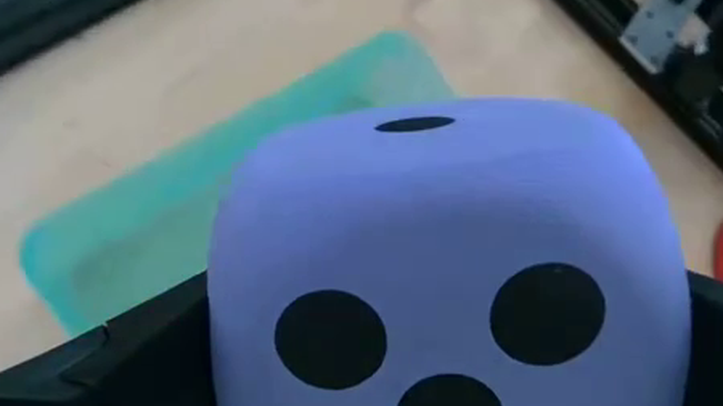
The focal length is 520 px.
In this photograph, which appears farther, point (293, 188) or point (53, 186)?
point (53, 186)

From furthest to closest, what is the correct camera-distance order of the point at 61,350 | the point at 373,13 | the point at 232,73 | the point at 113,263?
1. the point at 373,13
2. the point at 232,73
3. the point at 113,263
4. the point at 61,350

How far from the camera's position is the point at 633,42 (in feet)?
1.575

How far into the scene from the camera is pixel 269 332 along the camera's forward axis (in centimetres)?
7.4

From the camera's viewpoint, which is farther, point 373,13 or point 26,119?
point 373,13

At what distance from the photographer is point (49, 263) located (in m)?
0.282

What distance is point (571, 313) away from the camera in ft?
0.232

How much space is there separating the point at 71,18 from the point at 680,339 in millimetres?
351

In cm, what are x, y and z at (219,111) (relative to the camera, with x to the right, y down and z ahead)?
(-9.2, -6.0, 34.2)

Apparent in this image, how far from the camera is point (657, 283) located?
0.230 ft

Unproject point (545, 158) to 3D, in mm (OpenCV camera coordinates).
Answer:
(25, -6, 70)

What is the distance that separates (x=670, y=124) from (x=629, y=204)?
1.660ft

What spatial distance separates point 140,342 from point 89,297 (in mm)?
244

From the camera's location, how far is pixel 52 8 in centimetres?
31.0

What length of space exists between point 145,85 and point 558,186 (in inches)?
12.44

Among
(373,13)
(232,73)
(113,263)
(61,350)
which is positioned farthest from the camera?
(373,13)

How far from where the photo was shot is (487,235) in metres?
0.069

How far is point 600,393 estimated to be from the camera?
7.3cm

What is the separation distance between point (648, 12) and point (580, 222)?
54.2 centimetres

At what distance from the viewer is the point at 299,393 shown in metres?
0.075

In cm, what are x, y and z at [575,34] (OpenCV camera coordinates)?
(20.8, -16.3, 48.6)

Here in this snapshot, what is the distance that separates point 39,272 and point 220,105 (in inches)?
5.55

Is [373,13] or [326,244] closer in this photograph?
[326,244]
